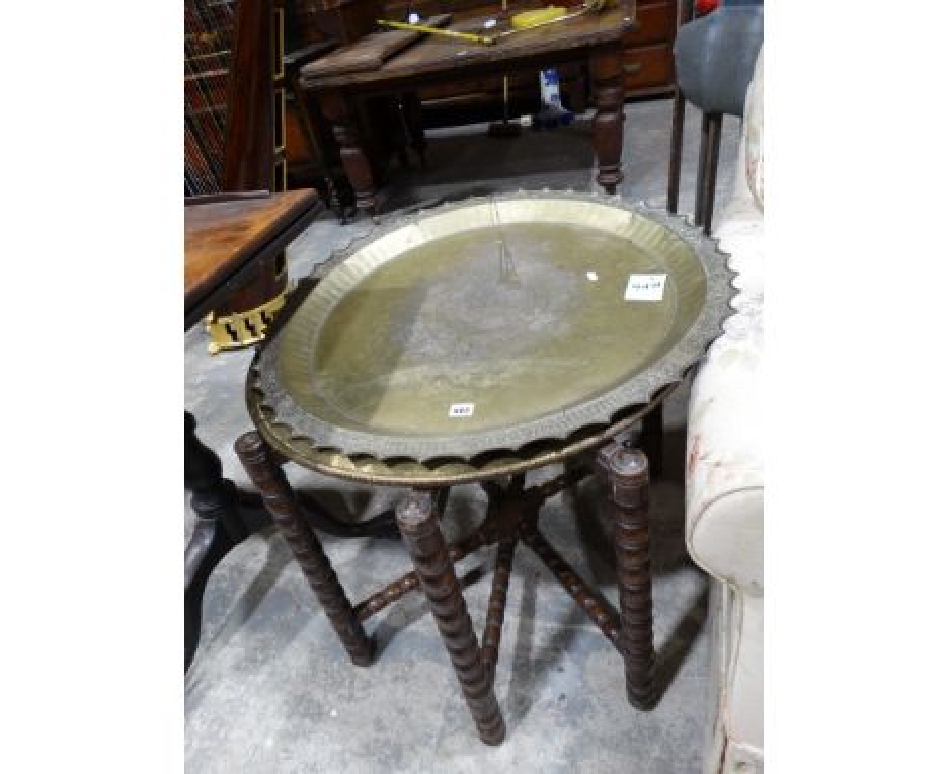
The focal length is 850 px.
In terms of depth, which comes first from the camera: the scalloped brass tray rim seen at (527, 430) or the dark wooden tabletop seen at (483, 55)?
The scalloped brass tray rim
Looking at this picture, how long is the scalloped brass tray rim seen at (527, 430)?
1.8 feet
